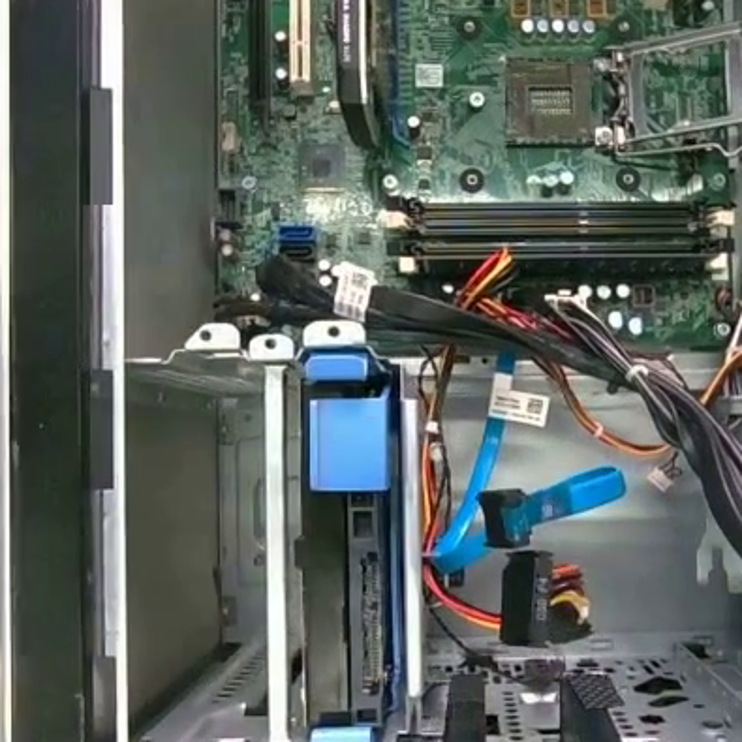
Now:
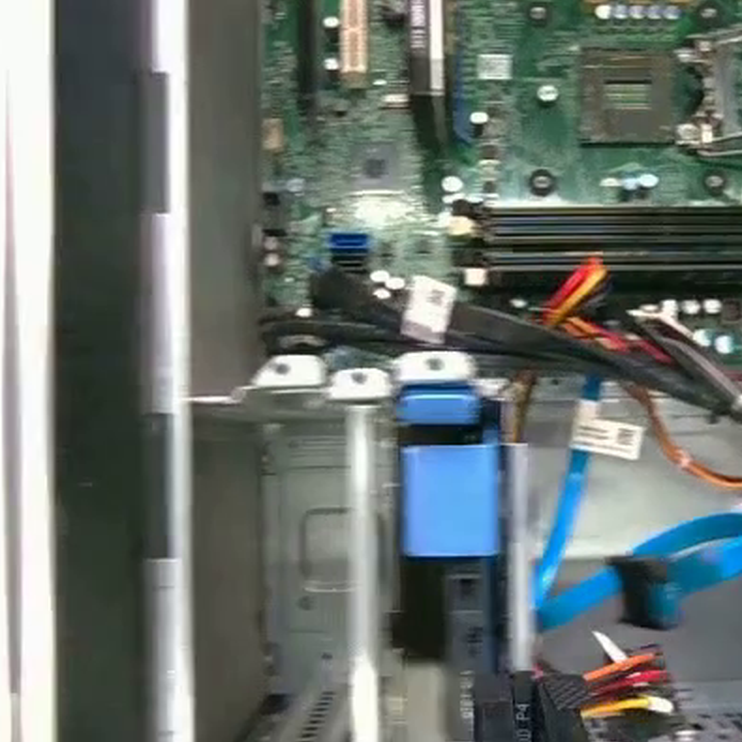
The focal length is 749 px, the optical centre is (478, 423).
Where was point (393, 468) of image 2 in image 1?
[301, 419]
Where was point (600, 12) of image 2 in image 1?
[525, 26]
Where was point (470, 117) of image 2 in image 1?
[407, 121]
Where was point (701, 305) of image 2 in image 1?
[613, 290]
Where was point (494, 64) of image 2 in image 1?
[430, 73]
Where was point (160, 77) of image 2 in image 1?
[104, 93]
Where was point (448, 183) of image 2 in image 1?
[387, 180]
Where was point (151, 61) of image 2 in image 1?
[93, 79]
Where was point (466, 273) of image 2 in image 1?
[400, 261]
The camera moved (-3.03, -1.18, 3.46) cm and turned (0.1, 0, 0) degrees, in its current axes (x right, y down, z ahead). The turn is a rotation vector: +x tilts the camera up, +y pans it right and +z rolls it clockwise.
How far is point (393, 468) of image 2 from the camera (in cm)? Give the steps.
Same point in image 1: (301, 419)
Lens distortion: small
Corrected for the turn = (301, 419) rotated by (-0.1, 0, 0) degrees = (301, 420)
Parallax in x = 301 − 393 = -92 px
Pixels from centre = 301 − 478 = -177 px
Depth = (focal length × move right − pixels from centre × move ahead) / parallax = (749 × (-3.03) − (-177) × 3.46) / (-92) = (-2269.47 − (-612.42)) / (-92) = -1657.05 / (-92) = 18.0 cm
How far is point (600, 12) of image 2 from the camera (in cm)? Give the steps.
Same point in image 1: (525, 26)
Lens distortion: small
Corrected for the turn = (525, 26) rotated by (-0.1, 0, 0) degrees = (525, 28)
Parallax in x = 525 − 600 = -75 px
Pixels from centre = 525 − 478 = 47 px
Depth = (focal length × move right − pixels from centre × move ahead) / parallax = (749 × (-3.03) − 47 × 3.46) / (-75) = (-2269.47 − 162.62) / (-75) = -2432.09 / (-75) = 32.4 cm
